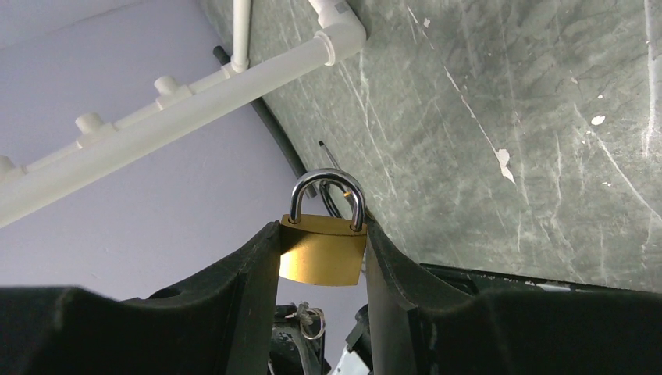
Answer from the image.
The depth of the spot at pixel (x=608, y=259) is 25 cm.
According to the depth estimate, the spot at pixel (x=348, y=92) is 43 cm from the camera.
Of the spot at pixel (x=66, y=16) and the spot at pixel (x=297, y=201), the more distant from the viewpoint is the spot at pixel (x=66, y=16).
